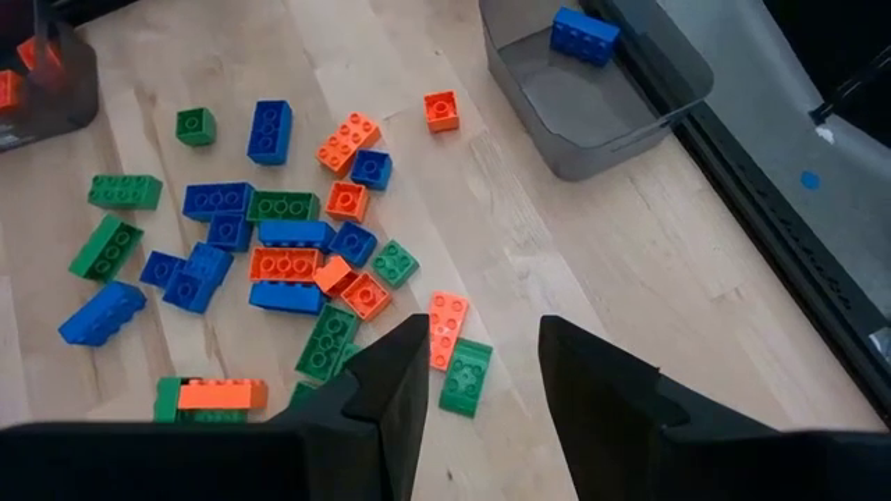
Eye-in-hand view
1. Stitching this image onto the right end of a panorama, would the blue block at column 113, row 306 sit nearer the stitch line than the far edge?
Yes
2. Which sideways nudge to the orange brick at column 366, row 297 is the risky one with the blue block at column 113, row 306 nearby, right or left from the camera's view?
Left
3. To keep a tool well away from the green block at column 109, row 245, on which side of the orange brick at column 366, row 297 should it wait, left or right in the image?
Right
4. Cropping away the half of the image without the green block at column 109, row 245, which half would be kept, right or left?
Left
